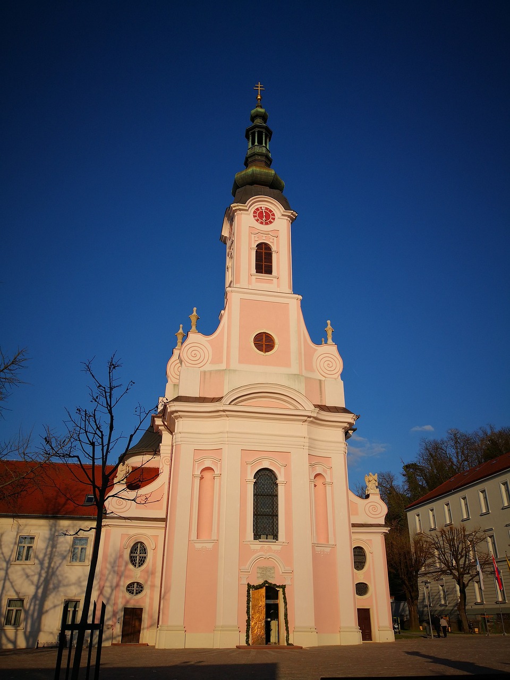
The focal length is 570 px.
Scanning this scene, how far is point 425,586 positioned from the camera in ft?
129

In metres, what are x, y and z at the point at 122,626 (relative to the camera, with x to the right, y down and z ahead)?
(-5.25, 11.35, 22.53)

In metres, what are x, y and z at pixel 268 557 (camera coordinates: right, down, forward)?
(0.53, 8.56, 22.44)

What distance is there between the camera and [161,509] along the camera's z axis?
25.1 m

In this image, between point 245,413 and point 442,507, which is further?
point 442,507

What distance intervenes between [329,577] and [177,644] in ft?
21.2

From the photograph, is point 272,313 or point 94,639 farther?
point 272,313

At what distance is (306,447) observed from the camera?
24578mm

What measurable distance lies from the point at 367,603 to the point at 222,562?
7357 millimetres

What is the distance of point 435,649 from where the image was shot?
1981 centimetres

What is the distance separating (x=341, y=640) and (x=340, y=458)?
286 inches

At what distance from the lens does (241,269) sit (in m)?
28.9

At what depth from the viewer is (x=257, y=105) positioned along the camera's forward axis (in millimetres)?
37469

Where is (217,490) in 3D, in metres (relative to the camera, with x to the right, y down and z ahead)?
(-1.57, 6.21, 23.53)

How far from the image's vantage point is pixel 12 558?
79.5 feet

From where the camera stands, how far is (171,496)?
23.5 m

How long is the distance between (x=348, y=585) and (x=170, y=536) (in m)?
7.47

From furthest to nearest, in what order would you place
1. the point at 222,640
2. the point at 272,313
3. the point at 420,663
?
the point at 272,313 > the point at 222,640 > the point at 420,663

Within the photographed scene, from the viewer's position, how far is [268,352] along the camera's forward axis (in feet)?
87.8

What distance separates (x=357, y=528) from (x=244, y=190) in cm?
1849

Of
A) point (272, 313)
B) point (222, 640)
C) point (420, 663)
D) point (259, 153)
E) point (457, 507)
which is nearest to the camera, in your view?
point (420, 663)

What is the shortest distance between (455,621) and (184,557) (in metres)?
22.1

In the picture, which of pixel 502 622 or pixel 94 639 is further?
pixel 502 622
